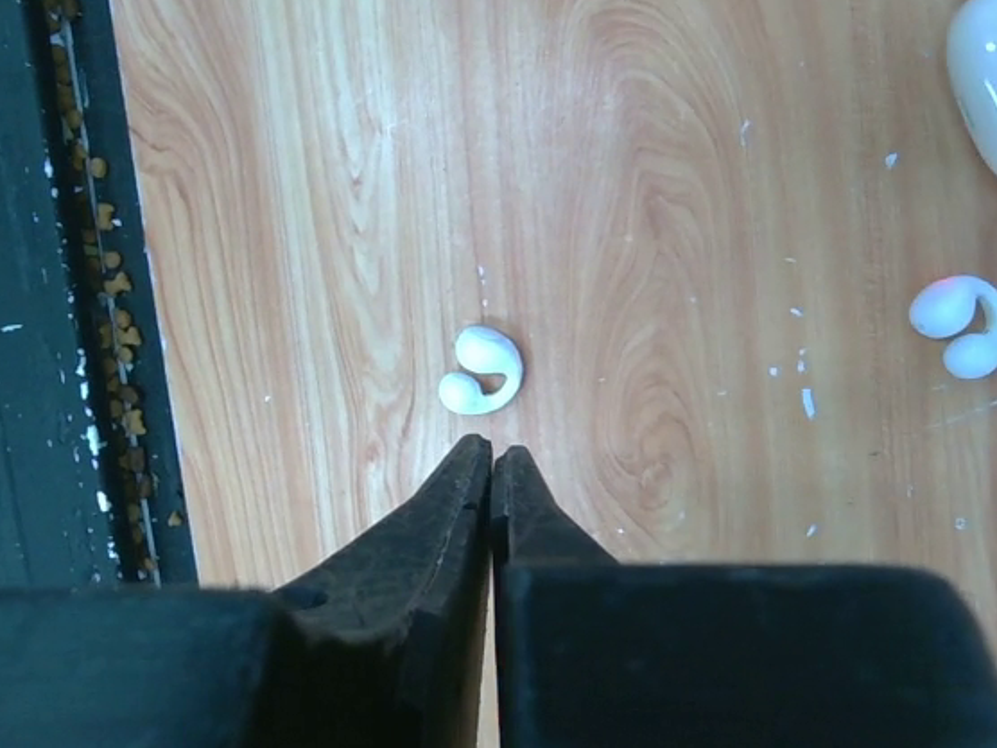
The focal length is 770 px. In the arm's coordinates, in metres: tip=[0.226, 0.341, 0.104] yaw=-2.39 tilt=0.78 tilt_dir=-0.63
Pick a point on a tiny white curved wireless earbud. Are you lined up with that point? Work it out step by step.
Tiny white curved wireless earbud: pixel (485, 350)
Where the gripper would land if it went straight down: (560, 388)
Gap right in the picture ≈ -0.022 m
Gap up in the picture ≈ 0.012 m
Picture right, in the arm's axes = (cos(yaw), sin(yaw)) = (cos(-2.39), sin(-2.39)) = (-0.731, -0.683)
Picture up, in the arm's axes = (-sin(yaw), cos(yaw)) = (0.683, -0.731)
Move = gap right × picture right + gap up × picture up = -0.022 × (-0.731, -0.683) + 0.012 × (0.683, -0.731) = (0.024, 0.006) m
New position = tip + move = (0.226, 0.341) + (0.024, 0.006) = (0.250, 0.347) m
Length of the move = √(0.024² + 0.006²) = 0.025 m
Lined up (within 0.02 m)? 0.025 ≥ 0.02, so no
